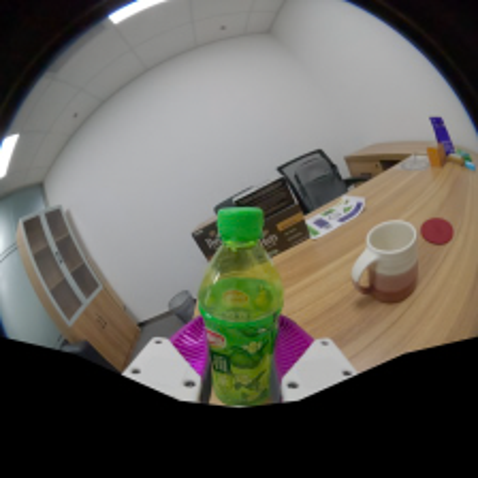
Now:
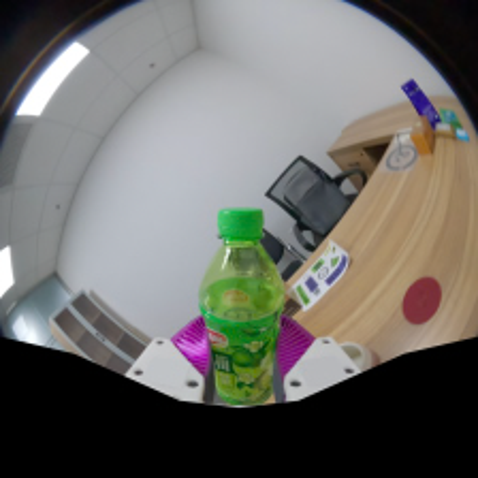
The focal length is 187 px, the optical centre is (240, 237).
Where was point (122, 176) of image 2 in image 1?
[148, 107]
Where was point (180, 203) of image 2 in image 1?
[191, 150]
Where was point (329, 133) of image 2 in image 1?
[350, 147]
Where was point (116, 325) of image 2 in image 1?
[78, 252]
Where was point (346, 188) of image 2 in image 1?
hidden
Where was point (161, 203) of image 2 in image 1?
[172, 144]
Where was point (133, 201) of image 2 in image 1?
[147, 133]
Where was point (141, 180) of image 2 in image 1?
[164, 117]
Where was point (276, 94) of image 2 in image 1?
[317, 96]
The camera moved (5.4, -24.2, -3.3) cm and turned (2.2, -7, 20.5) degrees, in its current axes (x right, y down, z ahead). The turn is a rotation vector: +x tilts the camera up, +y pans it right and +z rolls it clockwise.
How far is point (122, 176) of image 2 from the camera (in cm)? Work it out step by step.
In image 1: (148, 107)
Lens distortion: too large to triangulate
Estimated depth ~ 150.0 cm
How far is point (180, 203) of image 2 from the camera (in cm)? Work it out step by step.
In image 1: (191, 150)
Lens distortion: too large to triangulate
Estimated depth ~ 160.4 cm
